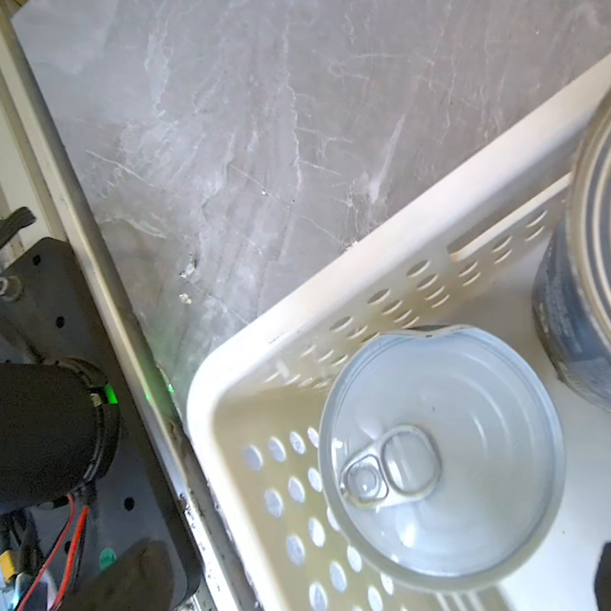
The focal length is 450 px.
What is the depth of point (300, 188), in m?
0.233
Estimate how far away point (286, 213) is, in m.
0.234
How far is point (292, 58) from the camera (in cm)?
24.6
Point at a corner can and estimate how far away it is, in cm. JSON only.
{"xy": [441, 458], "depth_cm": 13.9}
